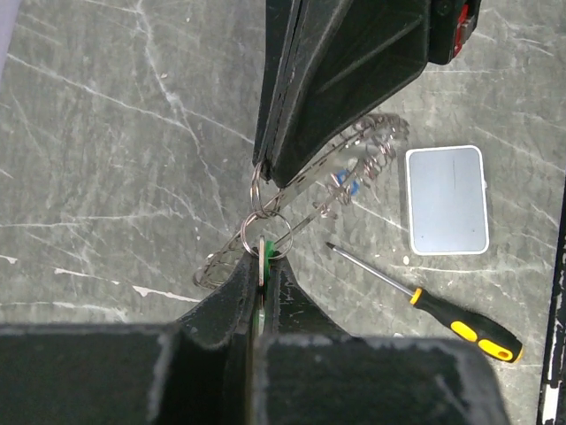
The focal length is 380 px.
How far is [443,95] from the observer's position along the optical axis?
0.396 m

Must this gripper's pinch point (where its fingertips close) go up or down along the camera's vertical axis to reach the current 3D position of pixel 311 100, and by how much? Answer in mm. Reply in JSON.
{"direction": "up", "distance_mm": 57}

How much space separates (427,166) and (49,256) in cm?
45.8

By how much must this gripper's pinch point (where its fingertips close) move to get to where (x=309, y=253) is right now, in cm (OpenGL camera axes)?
(3.3, -2.5, -25.7)

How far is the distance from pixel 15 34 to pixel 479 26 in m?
0.603

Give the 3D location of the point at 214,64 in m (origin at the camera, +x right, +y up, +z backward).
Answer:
(-0.082, 0.178, -0.460)

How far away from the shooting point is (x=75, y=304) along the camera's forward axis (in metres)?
0.462

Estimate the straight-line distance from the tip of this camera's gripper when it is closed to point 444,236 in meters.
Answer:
0.261

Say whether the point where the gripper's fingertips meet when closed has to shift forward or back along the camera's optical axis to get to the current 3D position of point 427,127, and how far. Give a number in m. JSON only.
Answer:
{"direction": "forward", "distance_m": 0.246}

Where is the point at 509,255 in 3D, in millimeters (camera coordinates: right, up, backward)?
(218, -41, -363)

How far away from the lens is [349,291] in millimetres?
392

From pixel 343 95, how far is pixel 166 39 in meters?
0.411

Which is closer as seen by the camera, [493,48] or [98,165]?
[493,48]

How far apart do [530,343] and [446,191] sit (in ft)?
0.526

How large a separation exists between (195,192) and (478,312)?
323mm

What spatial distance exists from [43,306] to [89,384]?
532 millimetres

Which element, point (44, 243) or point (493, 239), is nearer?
point (493, 239)

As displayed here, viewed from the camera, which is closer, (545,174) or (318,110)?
(318,110)

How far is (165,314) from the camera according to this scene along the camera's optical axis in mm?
434

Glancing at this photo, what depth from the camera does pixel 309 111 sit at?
0.135 m

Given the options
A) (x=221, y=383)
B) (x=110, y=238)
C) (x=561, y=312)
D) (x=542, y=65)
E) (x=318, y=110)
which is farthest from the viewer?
(x=110, y=238)

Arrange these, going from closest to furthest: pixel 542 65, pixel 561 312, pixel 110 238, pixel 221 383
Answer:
pixel 221 383 → pixel 561 312 → pixel 542 65 → pixel 110 238

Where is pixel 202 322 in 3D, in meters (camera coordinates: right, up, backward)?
(-0.017, -0.023, -0.080)

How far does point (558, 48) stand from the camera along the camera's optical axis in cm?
37.6

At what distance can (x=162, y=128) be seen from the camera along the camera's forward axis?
1.525 ft

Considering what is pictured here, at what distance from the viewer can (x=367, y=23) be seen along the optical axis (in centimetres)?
13.6

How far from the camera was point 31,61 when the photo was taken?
0.524 metres
